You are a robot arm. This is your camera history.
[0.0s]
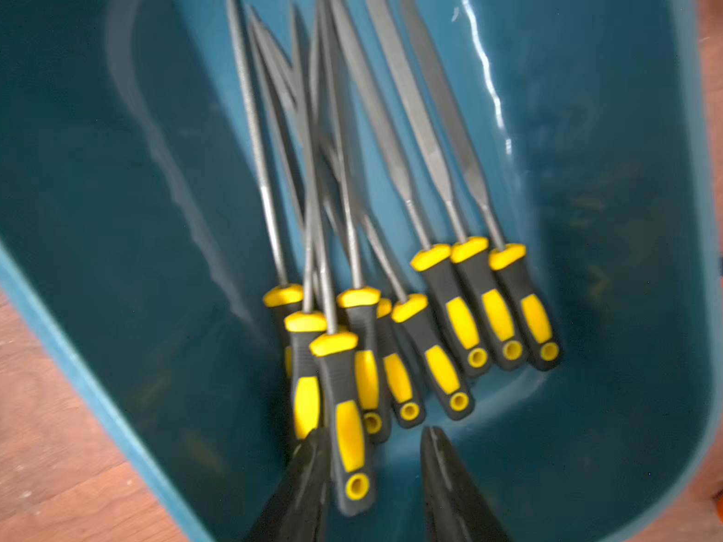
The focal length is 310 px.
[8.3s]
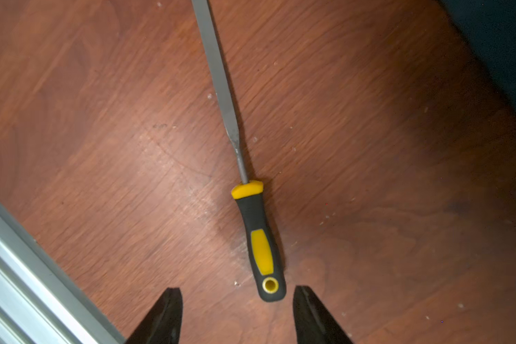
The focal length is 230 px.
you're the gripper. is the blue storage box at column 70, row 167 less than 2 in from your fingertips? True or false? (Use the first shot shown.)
False.
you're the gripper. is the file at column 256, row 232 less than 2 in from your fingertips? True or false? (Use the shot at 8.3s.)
True.
